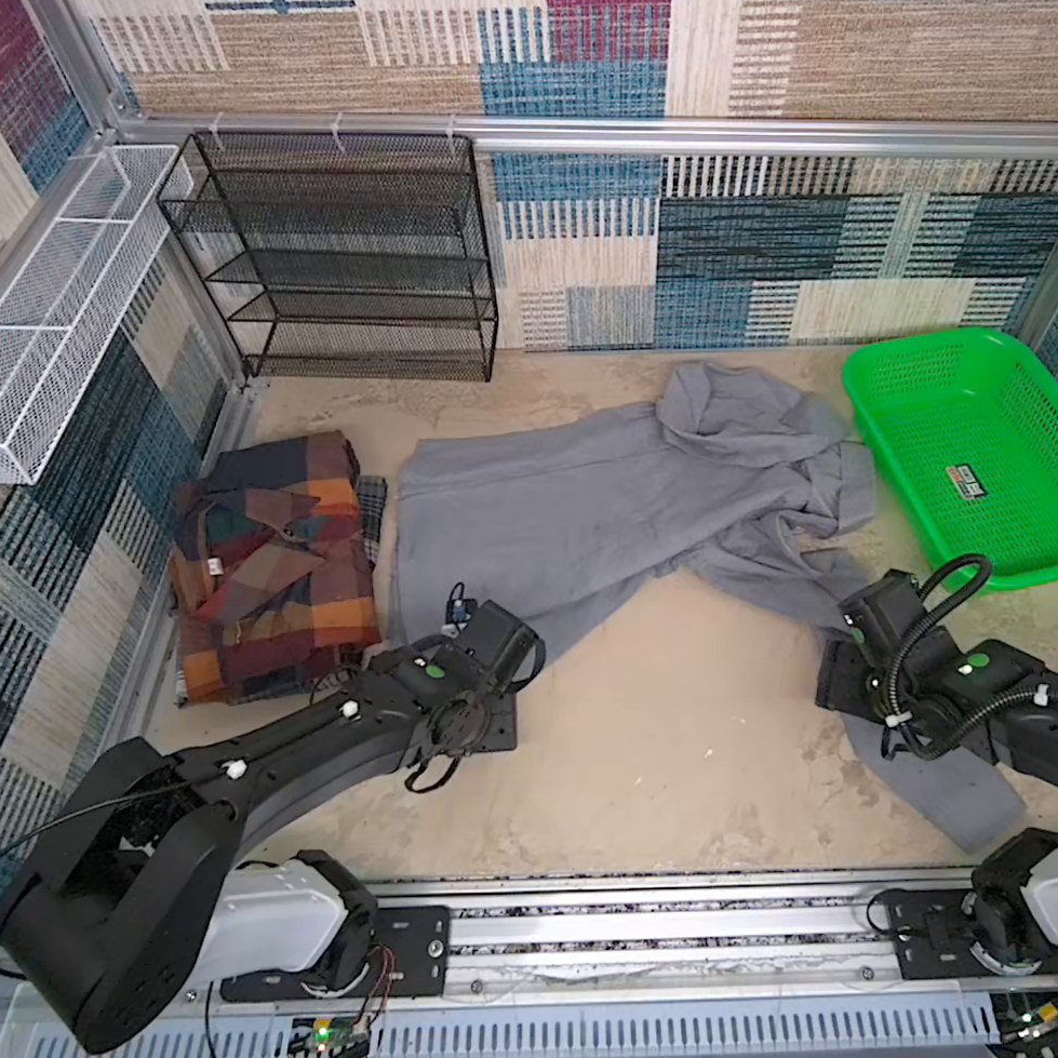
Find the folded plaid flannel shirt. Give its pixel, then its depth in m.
(275, 543), 0.917 m
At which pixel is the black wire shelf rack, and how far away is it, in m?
(319, 257), 1.132 m
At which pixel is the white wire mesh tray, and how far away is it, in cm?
(7, 405), 72.0 cm
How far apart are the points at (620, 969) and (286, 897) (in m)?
0.33
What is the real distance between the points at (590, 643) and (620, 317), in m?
0.50
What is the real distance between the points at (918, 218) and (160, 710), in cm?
112.1
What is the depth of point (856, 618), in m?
0.70
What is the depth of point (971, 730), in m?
0.60
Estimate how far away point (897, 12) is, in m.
0.89
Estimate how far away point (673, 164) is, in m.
1.04
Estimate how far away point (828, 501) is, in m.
1.01
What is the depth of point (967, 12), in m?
0.89
